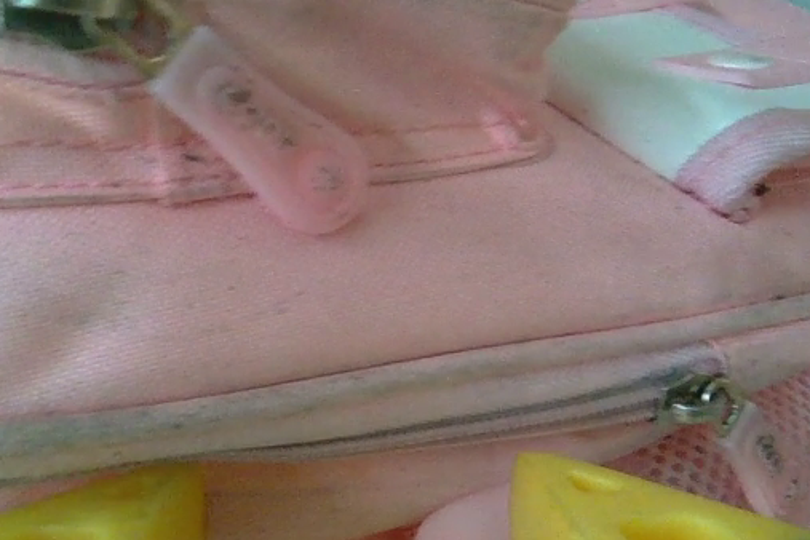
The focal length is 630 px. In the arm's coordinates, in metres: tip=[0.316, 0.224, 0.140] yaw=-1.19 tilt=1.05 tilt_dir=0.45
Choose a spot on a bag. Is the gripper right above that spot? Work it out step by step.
Bag: at (277, 305)
Going straight down, the gripper lands at: (352, 490)
Offset right in the picture ≈ -0.006 m
Offset up in the picture ≈ 0.017 m
Picture right, in the arm's axes = (cos(yaw), sin(yaw)) = (cos(-1.19), sin(-1.19)) = (0.372, -0.928)
Picture up, in the arm's axes = (-sin(yaw), cos(yaw)) = (0.928, 0.372)
Move = offset right * picture right + offset up * picture up = -0.006 * (0.372, -0.928) + 0.017 * (0.928, 0.372) = (0.014, 0.012) m
Goal = tip + move = (0.316, 0.224) + (0.014, 0.012) = (0.330, 0.236) m
Distance to move = sqrt(0.014^2 + 0.012^2) = 0.018 m
Lined up (within 0.02 m)? 0.018 < 0.02, so yes
